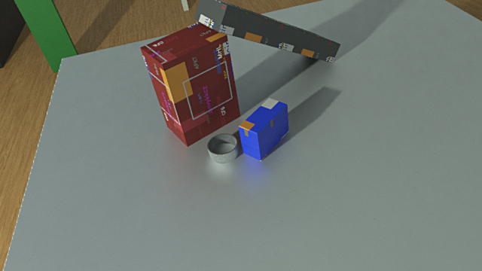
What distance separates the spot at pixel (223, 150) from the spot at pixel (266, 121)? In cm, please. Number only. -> 7.7
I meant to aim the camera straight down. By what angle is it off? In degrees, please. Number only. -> 48
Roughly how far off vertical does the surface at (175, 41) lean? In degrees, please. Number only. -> 90
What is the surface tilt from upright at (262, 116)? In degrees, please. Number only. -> 90
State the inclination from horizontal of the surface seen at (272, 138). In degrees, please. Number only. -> 90
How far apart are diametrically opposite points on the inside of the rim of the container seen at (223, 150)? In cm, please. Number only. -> 3.7
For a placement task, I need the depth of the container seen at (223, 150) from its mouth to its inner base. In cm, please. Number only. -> 1.6
